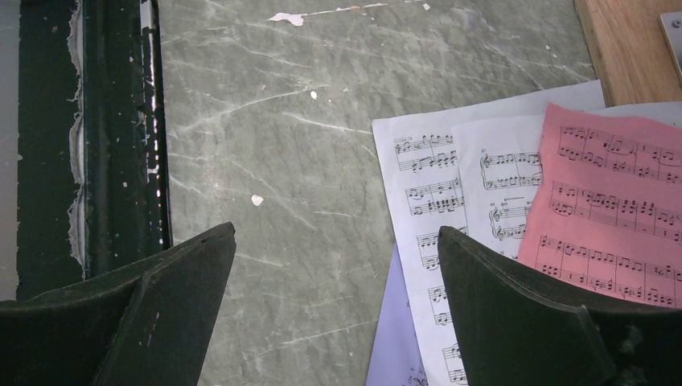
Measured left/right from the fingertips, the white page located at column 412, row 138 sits 6.3 cm to the right.
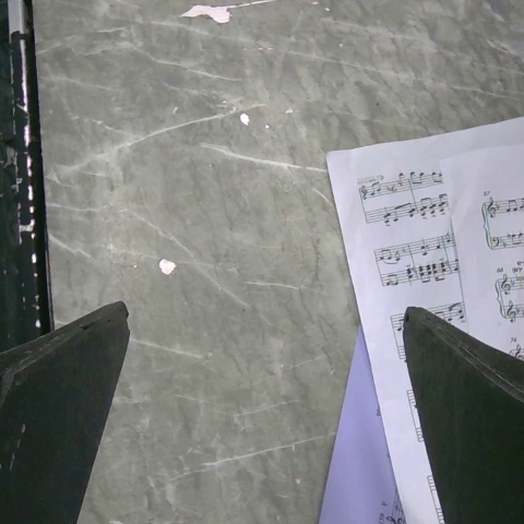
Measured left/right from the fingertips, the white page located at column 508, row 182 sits 14.2 cm to the right.
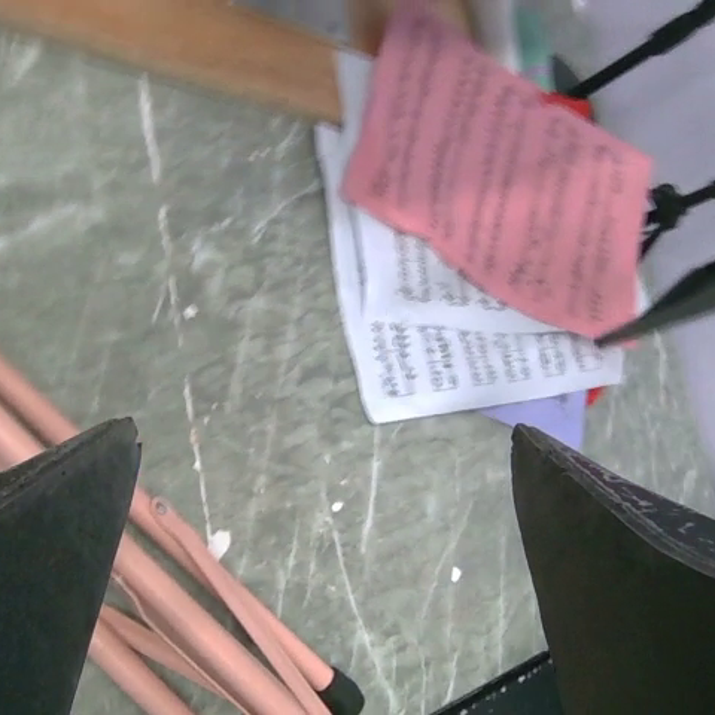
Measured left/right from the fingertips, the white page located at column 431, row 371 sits 6.3 cm to the right.
